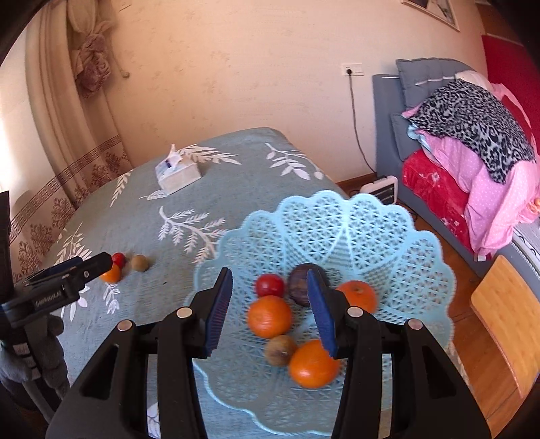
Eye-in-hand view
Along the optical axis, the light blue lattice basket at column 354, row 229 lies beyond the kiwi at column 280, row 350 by 6.8 centimeters.
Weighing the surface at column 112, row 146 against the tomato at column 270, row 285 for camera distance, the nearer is the tomato at column 270, row 285.
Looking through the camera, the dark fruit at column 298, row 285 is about 17.7 centimeters away.
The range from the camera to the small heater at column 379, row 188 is 115.2 centimeters.
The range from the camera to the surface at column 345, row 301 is 8.6 centimeters.
